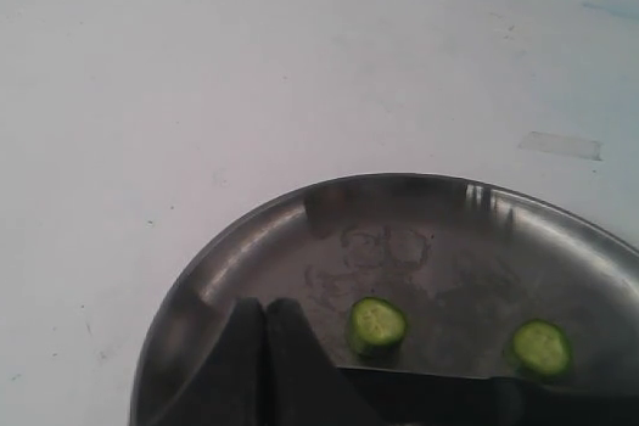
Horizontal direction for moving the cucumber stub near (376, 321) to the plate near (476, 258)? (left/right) Right
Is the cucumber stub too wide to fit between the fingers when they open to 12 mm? Yes
